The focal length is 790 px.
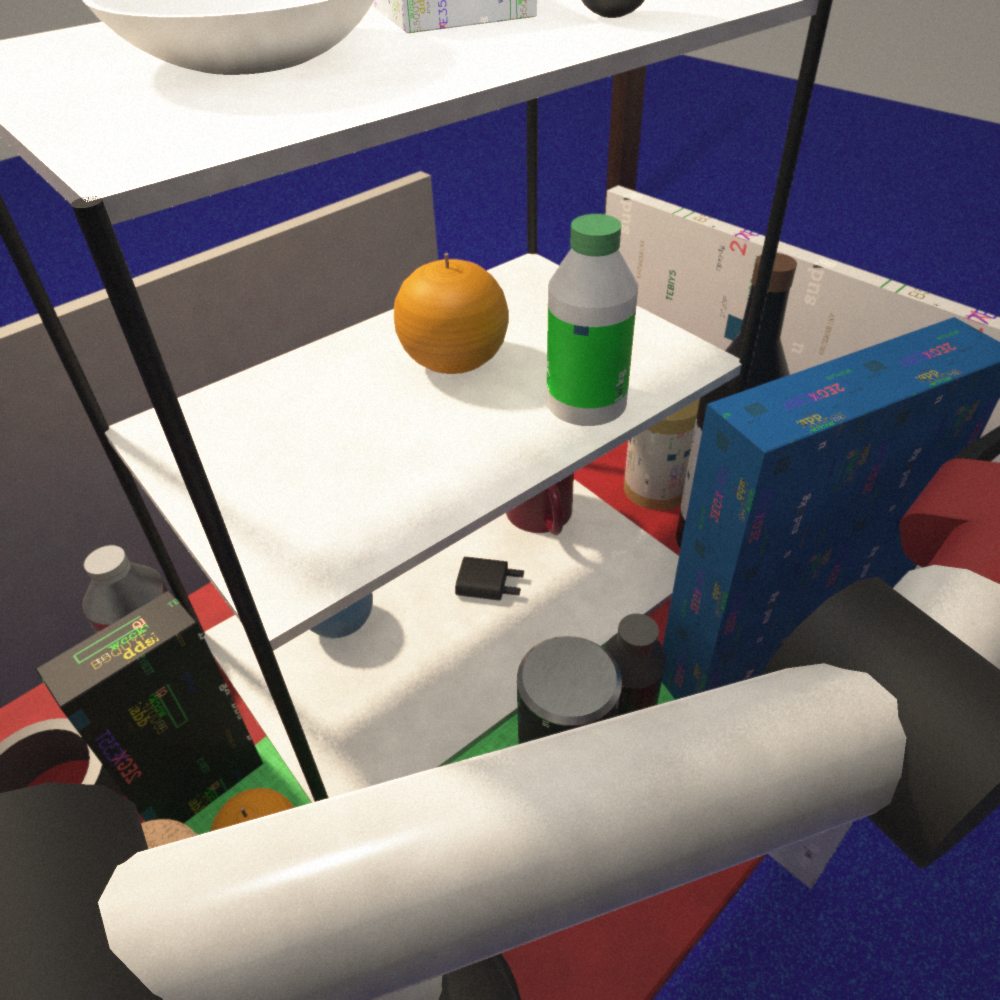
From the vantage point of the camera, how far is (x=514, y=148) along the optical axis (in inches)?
155.78

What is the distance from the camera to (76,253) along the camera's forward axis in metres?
3.244

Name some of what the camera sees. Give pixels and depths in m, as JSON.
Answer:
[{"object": "box", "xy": [815, 492], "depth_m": 0.503}, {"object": "bottle", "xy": [591, 325], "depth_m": 0.489}]

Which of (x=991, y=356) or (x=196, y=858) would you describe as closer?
(x=196, y=858)

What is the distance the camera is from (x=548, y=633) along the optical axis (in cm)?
70.9

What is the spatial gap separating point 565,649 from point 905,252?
3075 mm

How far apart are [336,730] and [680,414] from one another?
16.54 inches

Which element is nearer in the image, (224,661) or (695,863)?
(695,863)

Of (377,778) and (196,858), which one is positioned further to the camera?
(377,778)

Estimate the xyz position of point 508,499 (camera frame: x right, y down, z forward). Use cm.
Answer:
(0.5, 0.0, 49.2)

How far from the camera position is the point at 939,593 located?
1.216 ft

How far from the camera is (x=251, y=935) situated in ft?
0.785

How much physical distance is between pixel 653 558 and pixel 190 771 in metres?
0.444

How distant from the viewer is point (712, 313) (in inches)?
35.78

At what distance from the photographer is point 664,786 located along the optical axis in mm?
288

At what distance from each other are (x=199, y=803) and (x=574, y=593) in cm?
35.9

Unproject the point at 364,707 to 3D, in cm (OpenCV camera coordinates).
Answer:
(-11.3, 17.2, 65.9)

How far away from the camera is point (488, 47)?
0.373m
